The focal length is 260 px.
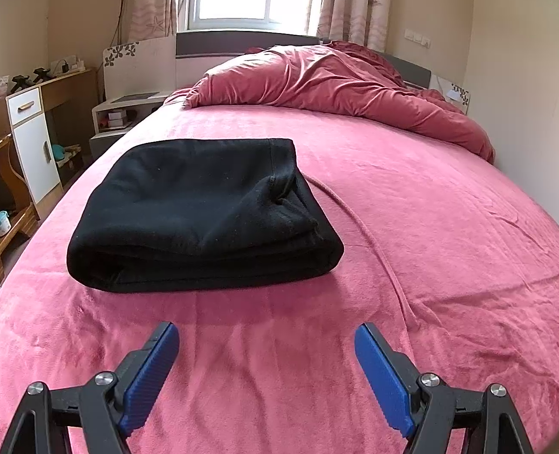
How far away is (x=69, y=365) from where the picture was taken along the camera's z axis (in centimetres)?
16.2

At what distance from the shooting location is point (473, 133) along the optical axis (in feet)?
3.378

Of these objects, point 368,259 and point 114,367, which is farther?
point 368,259

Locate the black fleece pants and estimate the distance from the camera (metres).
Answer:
(199, 218), 0.251 metres

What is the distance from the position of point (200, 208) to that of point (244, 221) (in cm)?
6.4

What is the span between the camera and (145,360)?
76 millimetres

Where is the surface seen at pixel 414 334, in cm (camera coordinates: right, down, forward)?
(14.4, 10.9, 23.5)

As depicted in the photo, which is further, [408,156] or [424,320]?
[408,156]

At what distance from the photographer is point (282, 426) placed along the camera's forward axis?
16.2 cm

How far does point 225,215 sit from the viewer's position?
245 mm

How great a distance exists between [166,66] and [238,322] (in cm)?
173.7

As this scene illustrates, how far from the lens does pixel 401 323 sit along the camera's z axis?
0.800ft

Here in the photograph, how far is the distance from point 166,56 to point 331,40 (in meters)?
1.060

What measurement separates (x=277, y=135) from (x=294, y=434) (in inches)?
25.22

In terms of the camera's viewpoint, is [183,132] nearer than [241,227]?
No

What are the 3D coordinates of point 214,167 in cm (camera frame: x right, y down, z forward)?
(-8.1, -7.6, 32.0)

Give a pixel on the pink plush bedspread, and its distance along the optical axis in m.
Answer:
[440, 252], 0.338 m

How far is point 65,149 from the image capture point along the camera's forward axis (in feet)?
4.363

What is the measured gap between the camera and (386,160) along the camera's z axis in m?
0.617
